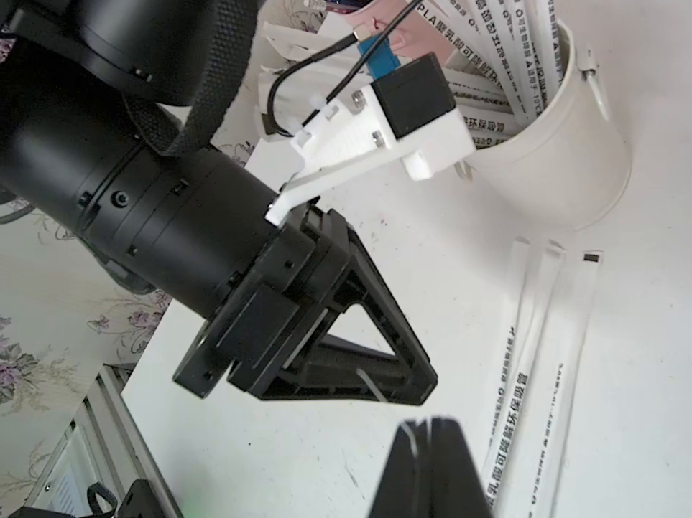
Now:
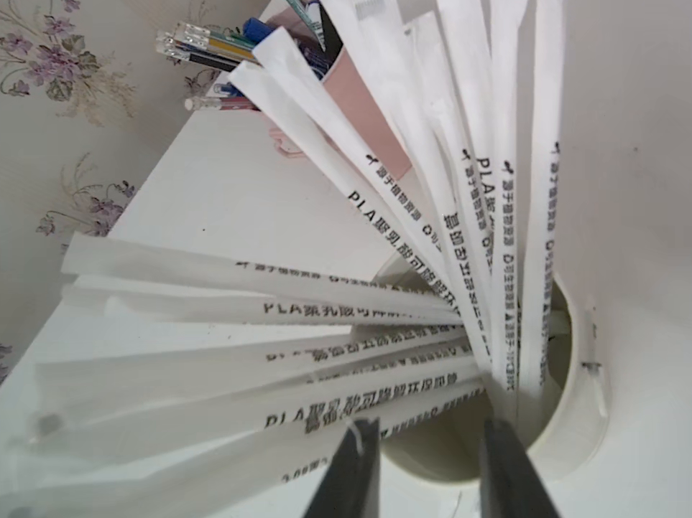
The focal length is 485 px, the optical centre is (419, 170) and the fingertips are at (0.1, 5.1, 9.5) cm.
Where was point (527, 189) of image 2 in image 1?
out of view
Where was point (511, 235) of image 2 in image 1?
out of view
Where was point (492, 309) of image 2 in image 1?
[517, 62]
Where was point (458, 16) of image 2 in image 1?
out of view
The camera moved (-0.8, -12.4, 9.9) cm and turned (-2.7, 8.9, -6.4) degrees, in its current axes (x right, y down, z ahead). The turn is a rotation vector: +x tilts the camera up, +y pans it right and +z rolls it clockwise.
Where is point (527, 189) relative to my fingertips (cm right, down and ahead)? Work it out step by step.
Same point in image 1: out of view, so can't triangulate
Estimated depth ≈ 18.0 cm
Right of the camera = (x - centre x) × depth / focal length = (527 - 419) × 18.0 / 485 = 4.0 cm
Down from the camera = (y - centre y) × depth / focal length = (189 - 170) × 18.0 / 485 = 0.7 cm
From the fingertips = (right, down, depth) - fingertips = (4.0, 0.7, 18.0) - (0.1, 5.1, 9.5) = (3.9, -4.4, 8.5) cm
If I closed now, would that point be between the fingertips? no
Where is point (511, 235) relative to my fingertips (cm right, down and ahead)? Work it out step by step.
Same point in image 1: out of view, so can't triangulate
Estimated depth ≈ 17.7 cm
Right of the camera ≈ 3.4 cm
Down from the camera ≈ 2.2 cm
From the fingertips = (right, down, depth) - fingertips = (3.4, 2.2, 17.7) - (0.1, 5.1, 9.5) = (3.3, -2.9, 8.2) cm
If I closed now, would that point be between the fingertips? no
